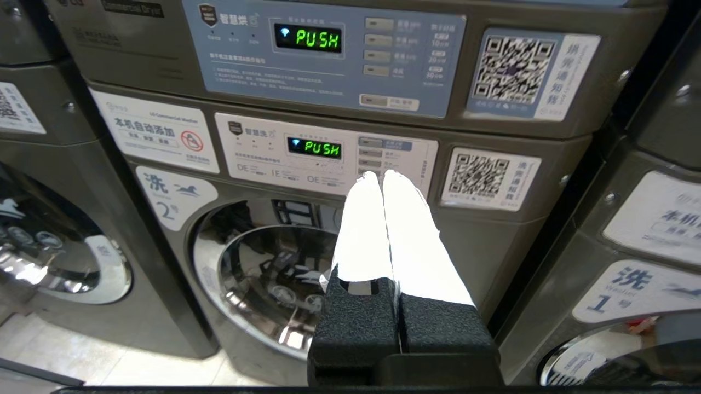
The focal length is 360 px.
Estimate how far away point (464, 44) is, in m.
0.338
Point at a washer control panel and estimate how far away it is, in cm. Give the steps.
Pixel: (323, 153)
Endpoints: (222, 146), (432, 173)
Span in the image = √((432 - 222)² + (173 - 146)²) = 212 px
True span ≈ 27.9 cm
Distance = focal length × true span / span in the image = 360 × 27.9 / 212 = 47.4 cm
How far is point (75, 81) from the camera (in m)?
0.541
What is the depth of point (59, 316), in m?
1.133
